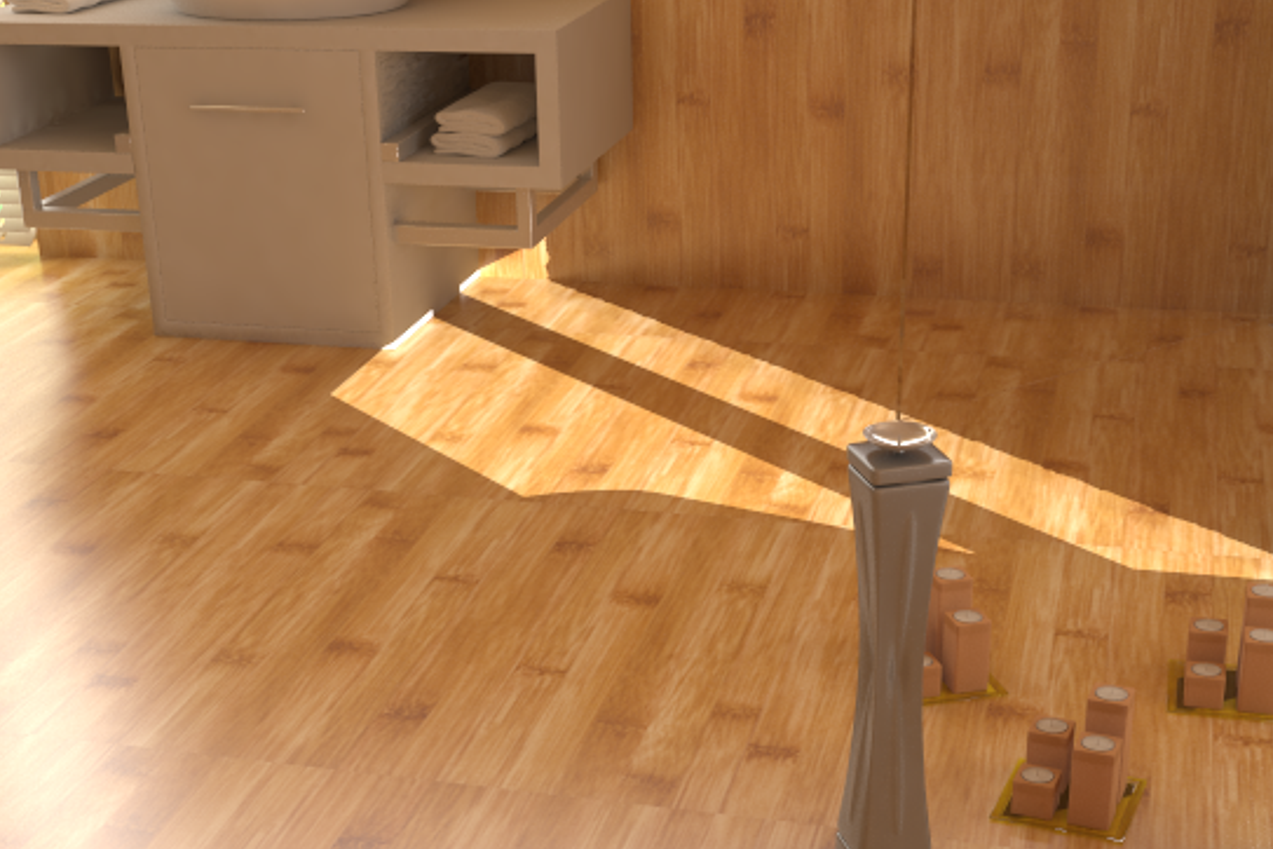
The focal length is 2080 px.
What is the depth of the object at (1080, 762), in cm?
222.3
